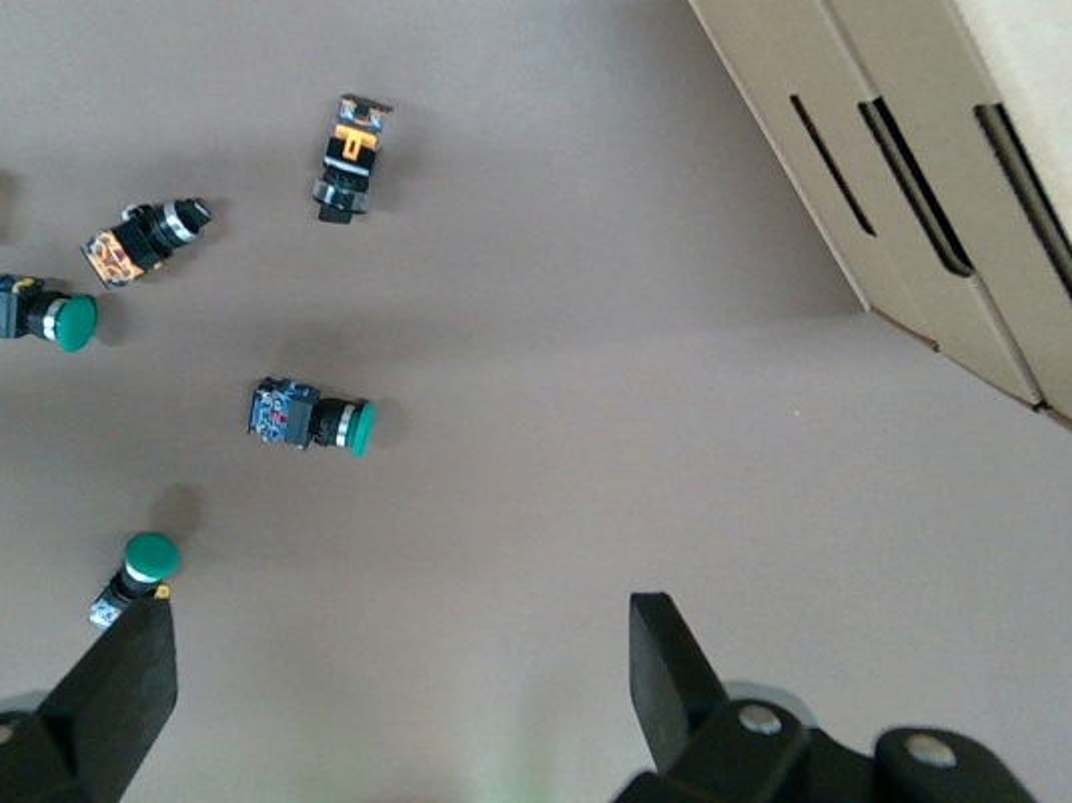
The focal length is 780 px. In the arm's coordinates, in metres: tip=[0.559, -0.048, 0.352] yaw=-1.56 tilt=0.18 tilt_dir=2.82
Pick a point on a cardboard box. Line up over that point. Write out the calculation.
Cardboard box: pixel (896, 27)
Where the gripper would land: (463, 261)
Error right in the picture ≈ 0.154 m
Error up in the picture ≈ 0.125 m
Picture right, in the arm's axes = (cos(yaw), sin(yaw)) = (cos(-1.56), sin(-1.56)) = (0.011, -1.000)
Picture up, in the arm's axes = (-sin(yaw), cos(yaw)) = (1.000, 0.011)
Move = error right × picture right + error up × picture up = 0.154 × (0.011, -1.000) + 0.125 × (1.000, 0.011) = (0.127, -0.153) m
Goal = tip + move = (0.559, -0.048) + (0.127, -0.153) = (0.686, -0.201) m
Distance to move = √(0.127² + (-0.153)²) = 0.199 m
Already lined up (within 0.02 m)? 0.199 ≥ 0.02, so no
